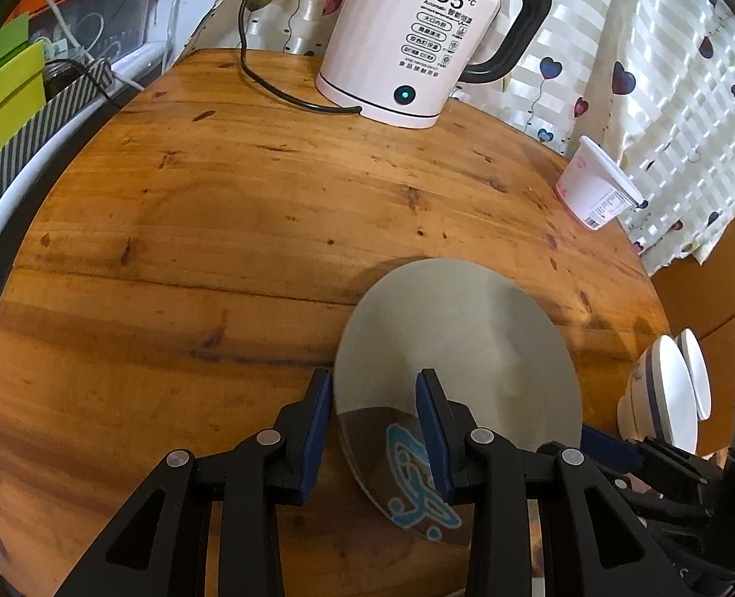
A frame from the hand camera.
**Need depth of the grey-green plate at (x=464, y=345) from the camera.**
0.154 metres

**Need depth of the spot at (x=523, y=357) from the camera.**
0.161 metres

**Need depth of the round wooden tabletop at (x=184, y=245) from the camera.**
0.138 metres

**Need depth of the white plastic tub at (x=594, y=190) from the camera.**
0.282 metres

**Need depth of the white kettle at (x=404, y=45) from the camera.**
0.196 metres

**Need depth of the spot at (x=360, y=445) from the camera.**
0.103 metres

